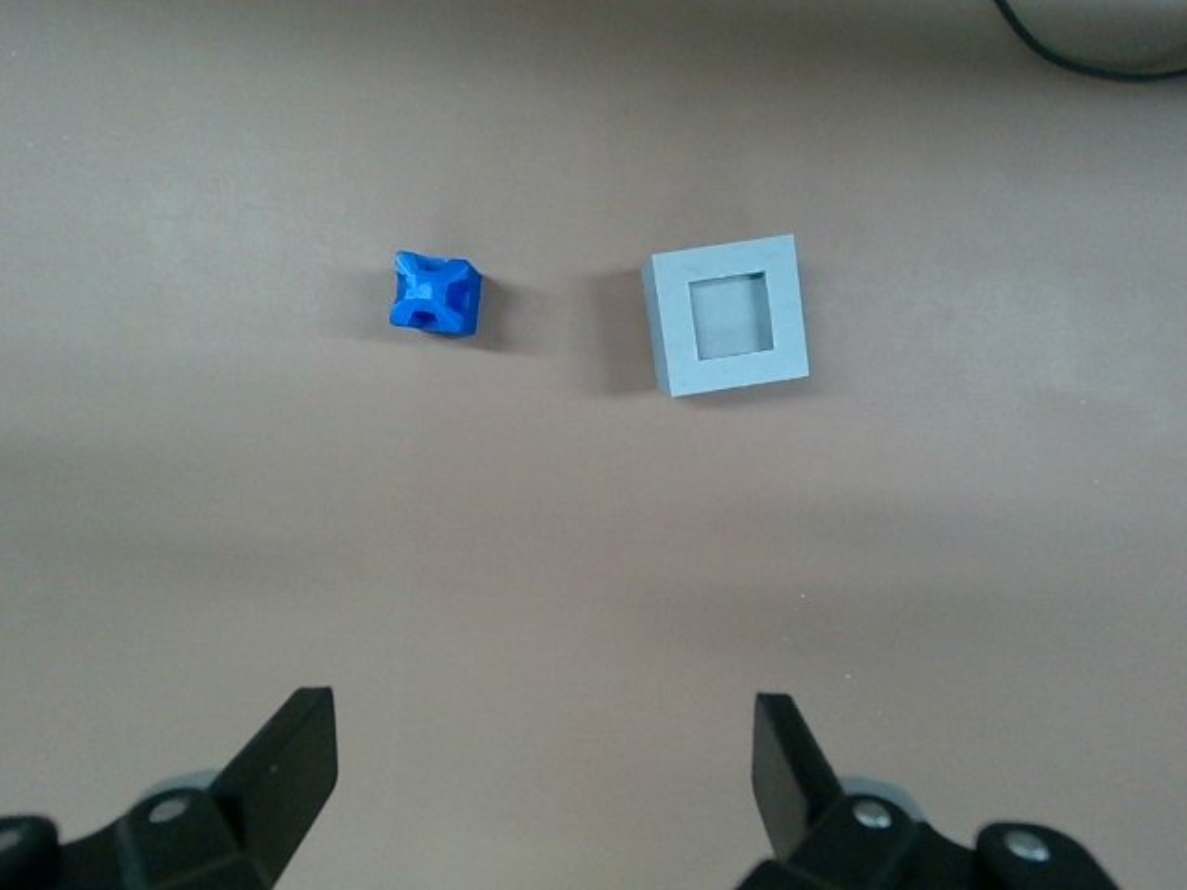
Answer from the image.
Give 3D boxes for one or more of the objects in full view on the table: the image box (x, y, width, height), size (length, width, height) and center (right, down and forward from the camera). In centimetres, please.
1. small blue plastic block: [389, 252, 93, 84]; [4.7, 4.5, 9.3]; [-10.0, -9.7, 47.3] cm

